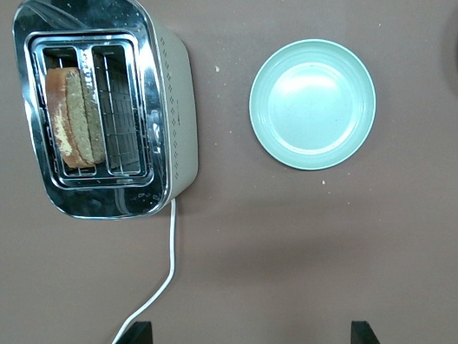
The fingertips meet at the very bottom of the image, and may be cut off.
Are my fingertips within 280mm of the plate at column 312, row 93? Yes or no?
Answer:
No.
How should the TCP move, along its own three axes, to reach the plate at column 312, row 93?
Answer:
71mm to the right, 200mm up, 392mm forward.
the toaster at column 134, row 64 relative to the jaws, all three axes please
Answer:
142mm to the left, 191mm up, 214mm forward.
